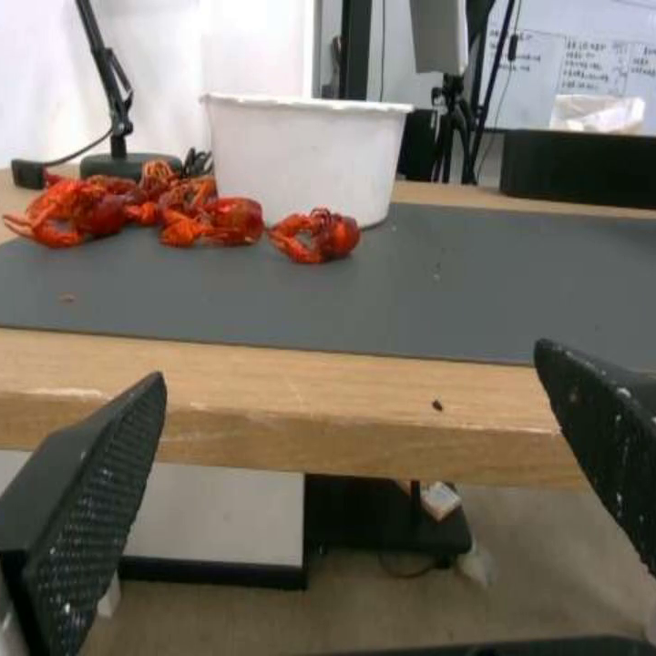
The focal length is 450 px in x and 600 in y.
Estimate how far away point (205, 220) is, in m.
0.360
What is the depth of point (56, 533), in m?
0.072
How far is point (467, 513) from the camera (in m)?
1.312
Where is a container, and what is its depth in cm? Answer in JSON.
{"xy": [291, 153], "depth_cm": 39.2}
